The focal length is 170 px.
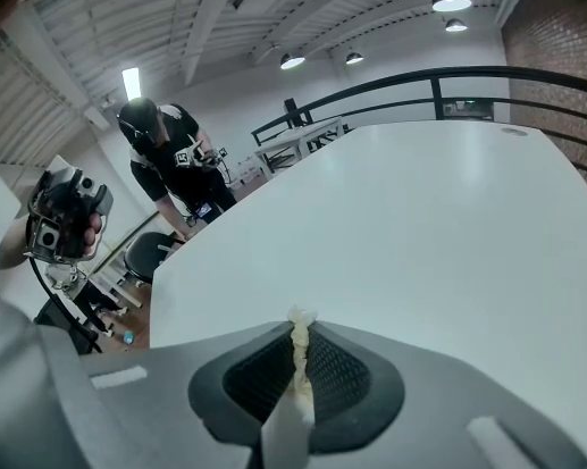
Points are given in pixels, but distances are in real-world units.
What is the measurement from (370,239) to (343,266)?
0.039 metres

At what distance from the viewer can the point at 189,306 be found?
0.194 meters

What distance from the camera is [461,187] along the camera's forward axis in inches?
5.52

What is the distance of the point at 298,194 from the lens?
0.298 meters

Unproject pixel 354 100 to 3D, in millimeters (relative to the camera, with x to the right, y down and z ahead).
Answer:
(1688, -3865, 4037)

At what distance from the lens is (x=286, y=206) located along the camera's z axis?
283mm

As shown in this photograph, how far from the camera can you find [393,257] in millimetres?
126

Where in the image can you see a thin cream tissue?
(300,343)

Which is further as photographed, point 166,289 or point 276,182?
point 276,182

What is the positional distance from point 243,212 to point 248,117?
4266 millimetres

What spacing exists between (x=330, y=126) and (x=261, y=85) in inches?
138.14

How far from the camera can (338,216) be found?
0.667 ft

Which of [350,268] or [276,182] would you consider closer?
[350,268]

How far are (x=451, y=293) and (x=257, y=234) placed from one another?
23.5 centimetres

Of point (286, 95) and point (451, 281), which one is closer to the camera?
point (451, 281)

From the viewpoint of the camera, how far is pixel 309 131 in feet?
3.767

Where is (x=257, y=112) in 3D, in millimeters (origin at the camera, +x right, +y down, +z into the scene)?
(-889, -2856, 3568)

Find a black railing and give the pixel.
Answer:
(511, 74)

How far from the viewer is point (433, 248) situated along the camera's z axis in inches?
4.42
